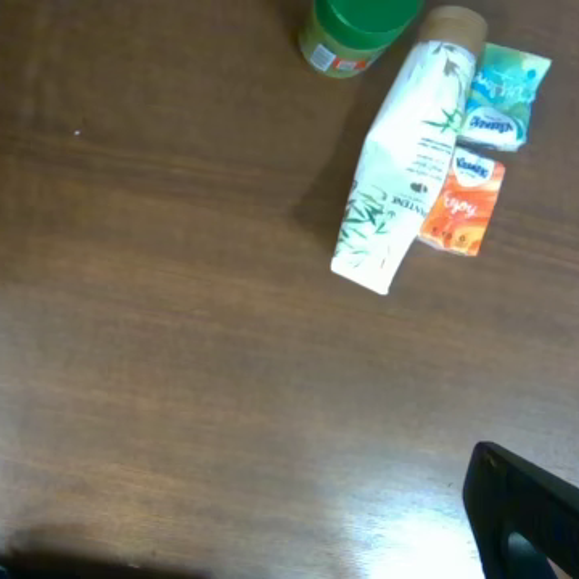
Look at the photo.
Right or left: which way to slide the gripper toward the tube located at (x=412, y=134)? right
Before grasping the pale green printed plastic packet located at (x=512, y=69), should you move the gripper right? yes
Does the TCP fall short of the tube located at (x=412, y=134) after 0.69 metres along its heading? no
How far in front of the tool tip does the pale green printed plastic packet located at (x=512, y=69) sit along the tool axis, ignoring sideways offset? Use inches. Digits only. 13.9
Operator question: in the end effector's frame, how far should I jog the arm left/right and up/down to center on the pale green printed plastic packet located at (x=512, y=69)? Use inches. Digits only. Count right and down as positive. [8.9, -2.0]
